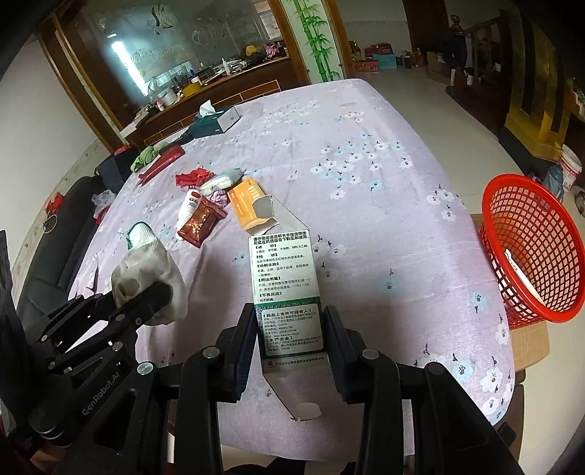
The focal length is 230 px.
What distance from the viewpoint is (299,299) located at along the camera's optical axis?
0.363ft

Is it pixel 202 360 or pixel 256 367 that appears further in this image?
pixel 256 367

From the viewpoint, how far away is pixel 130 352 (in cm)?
9.3

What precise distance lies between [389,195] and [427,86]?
10.878ft

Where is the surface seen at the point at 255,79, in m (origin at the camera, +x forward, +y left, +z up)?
(0.878, 0.166, 0.869)

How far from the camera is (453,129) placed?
1.392 meters

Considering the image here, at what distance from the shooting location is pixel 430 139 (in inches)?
54.63

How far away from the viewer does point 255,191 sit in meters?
0.307

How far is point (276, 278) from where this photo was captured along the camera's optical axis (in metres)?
0.115

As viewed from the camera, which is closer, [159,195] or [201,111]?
[159,195]

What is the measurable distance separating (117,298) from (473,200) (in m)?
1.571

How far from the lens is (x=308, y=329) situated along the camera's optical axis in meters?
0.106

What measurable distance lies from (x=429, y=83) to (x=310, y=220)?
357.1cm

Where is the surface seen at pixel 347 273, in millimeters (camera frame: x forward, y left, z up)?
(222, -60, -22)

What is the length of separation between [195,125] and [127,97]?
4.054 ft

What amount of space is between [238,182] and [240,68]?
36.38 inches

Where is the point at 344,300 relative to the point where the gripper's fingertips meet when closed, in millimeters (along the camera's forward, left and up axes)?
(77, -53, -10)

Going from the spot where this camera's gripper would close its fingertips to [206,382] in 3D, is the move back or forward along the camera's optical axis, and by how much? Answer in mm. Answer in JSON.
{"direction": "back", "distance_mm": 68}

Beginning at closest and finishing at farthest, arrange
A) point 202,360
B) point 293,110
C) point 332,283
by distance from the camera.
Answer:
point 202,360 < point 332,283 < point 293,110

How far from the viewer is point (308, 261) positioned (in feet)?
0.385

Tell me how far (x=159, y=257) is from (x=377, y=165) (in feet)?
0.987

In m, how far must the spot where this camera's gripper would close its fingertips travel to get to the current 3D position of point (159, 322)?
0.105

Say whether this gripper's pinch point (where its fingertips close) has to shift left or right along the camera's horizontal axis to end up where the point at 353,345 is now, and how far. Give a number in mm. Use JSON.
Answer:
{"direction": "right", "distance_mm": 25}

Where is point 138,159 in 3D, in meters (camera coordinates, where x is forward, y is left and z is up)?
(0.641, 0.551, 0.342)

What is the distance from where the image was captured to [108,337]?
3.58 inches

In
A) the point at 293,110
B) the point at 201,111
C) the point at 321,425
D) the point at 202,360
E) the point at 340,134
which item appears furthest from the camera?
the point at 201,111
